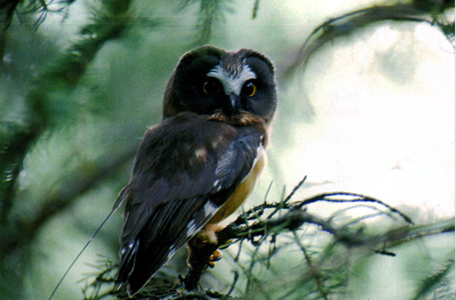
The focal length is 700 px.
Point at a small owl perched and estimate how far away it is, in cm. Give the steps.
Location: (196, 158)
Edge pixels: (128, 294), (251, 50)
Apparent size = √((251 - 128)² + (294 - 50)²) = 273 px
True size ≈ 18.0 cm
Distance = focal length × true size / apparent size = 700 × 18.0 / 273 = 46.2 cm
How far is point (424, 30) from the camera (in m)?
0.518
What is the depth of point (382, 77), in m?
0.516
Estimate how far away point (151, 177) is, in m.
0.452
